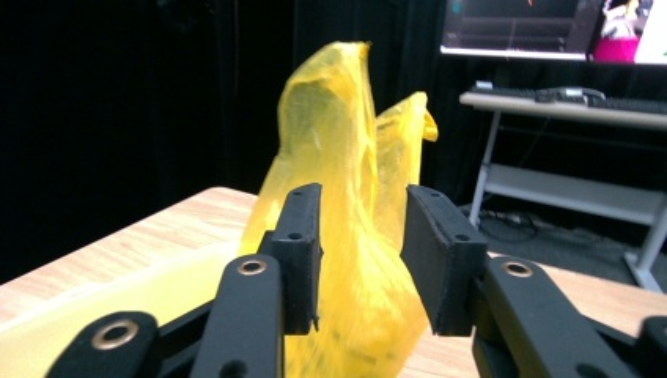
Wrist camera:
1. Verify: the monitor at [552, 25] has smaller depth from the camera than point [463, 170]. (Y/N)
Y
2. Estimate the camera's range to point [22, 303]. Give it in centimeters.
Looks like 37.7 cm.
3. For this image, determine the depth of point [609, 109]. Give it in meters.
Somewhere near 1.203 m.
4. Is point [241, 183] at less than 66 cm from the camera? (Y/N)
N
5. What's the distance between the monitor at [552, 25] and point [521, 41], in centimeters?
About 12.4 cm.
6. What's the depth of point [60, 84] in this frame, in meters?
That's 0.998 m.
